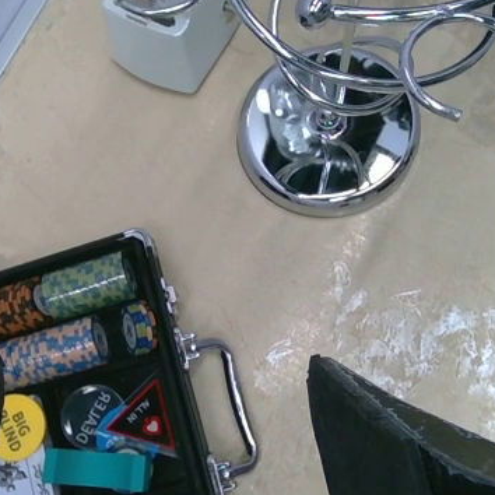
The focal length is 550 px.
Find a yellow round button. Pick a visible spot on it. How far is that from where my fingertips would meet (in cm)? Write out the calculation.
Where the fingertips would meet: pixel (153, 368), depth ≈ 14.8 cm
Yellow round button: pixel (24, 424), depth ≈ 41.4 cm
Ahead = object depth − fingertip depth = 41.4 − 14.8 = 26.6 cm
Right of the fingertips ≈ -11.3 cm
Down from the fingertips ≈ 8.7 cm
Straight-line distance = √(ahead² + right² + down²) = √(26.6² + (-11.3)² + 8.7²) = 30.2 cm
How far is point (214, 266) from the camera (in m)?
0.450
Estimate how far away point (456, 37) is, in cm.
45.7
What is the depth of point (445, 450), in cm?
8.2
